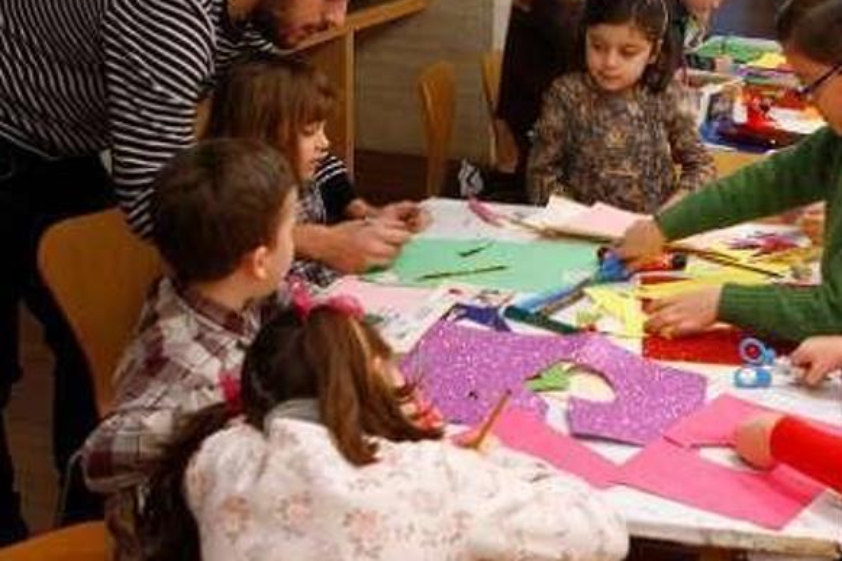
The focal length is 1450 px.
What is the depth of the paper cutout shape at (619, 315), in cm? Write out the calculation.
Edge pixels: (585, 292), (643, 335)
Real size ≈ 11.5 cm
Apparent size = sqrt((643 - 585)^2 + (335 - 292)^2) = 72 px
Distance = focal length * real size / apparent size = 1450 * 11.5 / 72 = 231.6 cm
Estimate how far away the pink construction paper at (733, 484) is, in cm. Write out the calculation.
Edge pixels: (631, 457), (807, 506)
Real size ≈ 22.3 cm
Apparent size = sqrt((807 - 631)^2 + (506 - 457)^2) = 183 px
Distance = focal length * real size / apparent size = 1450 * 22.3 / 183 = 176.7 cm
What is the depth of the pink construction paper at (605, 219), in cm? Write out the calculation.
Edge pixels: (564, 226), (646, 217)
Real size ≈ 15.6 cm
Apparent size = sqrt((646 - 564)^2 + (226 - 217)^2) = 82 px
Distance = focal length * real size / apparent size = 1450 * 15.6 / 82 = 275.9 cm
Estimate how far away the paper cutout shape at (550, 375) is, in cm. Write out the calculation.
Edge pixels: (526, 384), (570, 382)
Real size ≈ 6.3 cm
Apparent size = sqrt((570 - 526)^2 + (384 - 382)^2) = 44 px
Distance = focal length * real size / apparent size = 1450 * 6.3 / 44 = 207.6 cm
